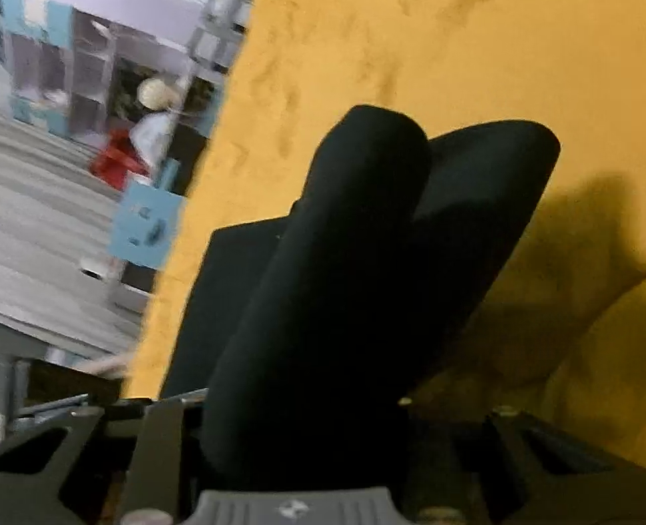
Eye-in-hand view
Taking point <611, 230> as the reference, the bed seen at <601, 11> is farther away by 2.6 cm.
Point <611, 270> has a depth from the camera of 15.1 cm.
Seen from the camera, point <187, 157> lies at a depth of 261.7 cm.
The vector from the bed seen at <601, 11> to point <187, 157> has a length of 262.1 cm.
Looking at point <55, 133> and point <214, 44>, the camera sits closer to point <214, 44>.
